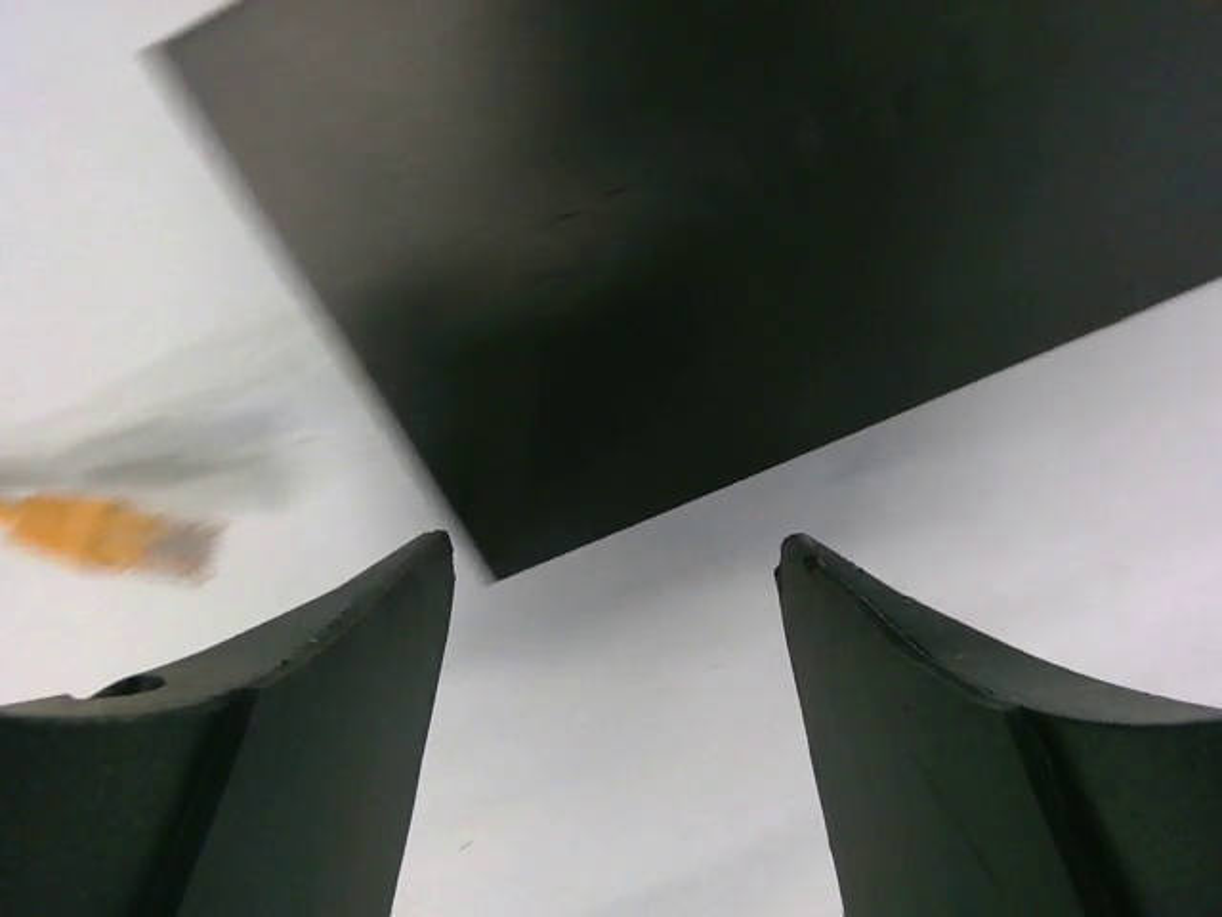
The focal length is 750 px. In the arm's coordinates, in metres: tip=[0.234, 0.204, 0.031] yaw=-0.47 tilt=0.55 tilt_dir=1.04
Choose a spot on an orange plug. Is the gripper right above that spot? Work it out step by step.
Orange plug: pixel (44, 524)
Spot straight below the gripper: (612, 530)
Gap right in the picture: about -0.104 m
Gap up in the picture: about 0.012 m
Picture right, in the arm's axes = (cos(yaw), sin(yaw)) = (cos(-0.47), sin(-0.47)) = (0.892, -0.453)
Picture up, in the arm's axes = (-sin(yaw), cos(yaw)) = (0.453, 0.892)
Move = gap right * picture right + gap up * picture up = -0.104 * (0.892, -0.453) + 0.012 * (0.453, 0.892) = (-0.087, 0.058) m
New position = tip + move = (0.234, 0.204) + (-0.087, 0.058) = (0.147, 0.262) m
Distance to move = sqrt((-0.087)^2 + 0.058^2) = 0.105 m
Lined up (within 0.02 m)? 0.105 >= 0.02, so no
